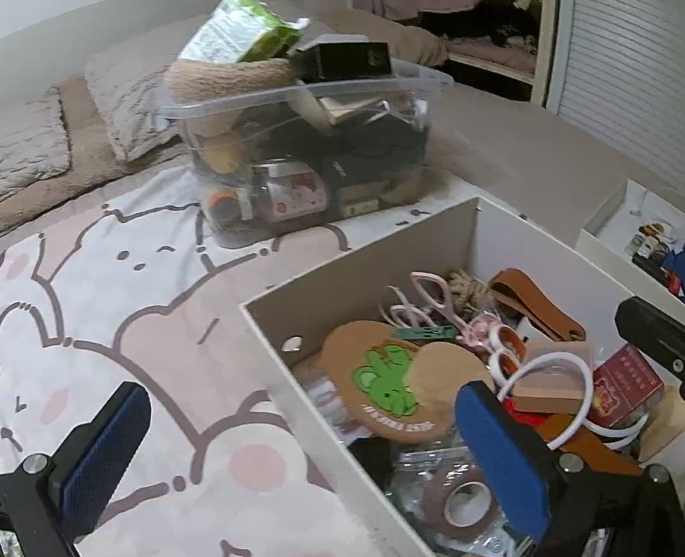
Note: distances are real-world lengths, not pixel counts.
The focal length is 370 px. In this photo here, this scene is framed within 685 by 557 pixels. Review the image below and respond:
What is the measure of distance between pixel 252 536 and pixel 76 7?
1.23 metres

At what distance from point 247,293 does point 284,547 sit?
0.906ft

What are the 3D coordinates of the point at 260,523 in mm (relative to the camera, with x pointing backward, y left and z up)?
(-225, 56, -184)

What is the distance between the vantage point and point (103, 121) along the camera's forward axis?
2.201ft

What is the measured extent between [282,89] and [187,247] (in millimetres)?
247

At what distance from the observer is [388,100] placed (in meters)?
0.43

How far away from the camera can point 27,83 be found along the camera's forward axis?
62.5cm

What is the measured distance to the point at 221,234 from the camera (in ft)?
1.52

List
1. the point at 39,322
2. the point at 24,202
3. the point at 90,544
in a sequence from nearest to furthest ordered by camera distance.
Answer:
1. the point at 90,544
2. the point at 39,322
3. the point at 24,202

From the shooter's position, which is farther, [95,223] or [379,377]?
[95,223]

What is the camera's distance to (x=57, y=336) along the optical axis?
0.33 metres

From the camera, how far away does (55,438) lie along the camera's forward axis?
9.71 inches

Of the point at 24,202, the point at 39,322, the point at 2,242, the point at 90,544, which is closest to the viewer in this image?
the point at 90,544

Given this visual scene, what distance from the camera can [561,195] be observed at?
57.0 centimetres

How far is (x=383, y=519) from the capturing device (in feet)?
0.52

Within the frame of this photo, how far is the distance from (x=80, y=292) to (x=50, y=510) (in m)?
0.44

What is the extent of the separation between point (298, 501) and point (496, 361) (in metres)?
0.19

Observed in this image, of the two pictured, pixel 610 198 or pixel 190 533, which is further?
pixel 610 198

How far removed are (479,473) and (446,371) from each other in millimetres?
85

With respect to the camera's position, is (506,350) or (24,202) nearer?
(506,350)

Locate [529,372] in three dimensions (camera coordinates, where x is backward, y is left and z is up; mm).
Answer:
(-252, -147, -71)

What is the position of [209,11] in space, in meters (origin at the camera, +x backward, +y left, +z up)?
(-0.881, 0.392, 0.855)

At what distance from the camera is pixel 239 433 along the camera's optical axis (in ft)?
0.93
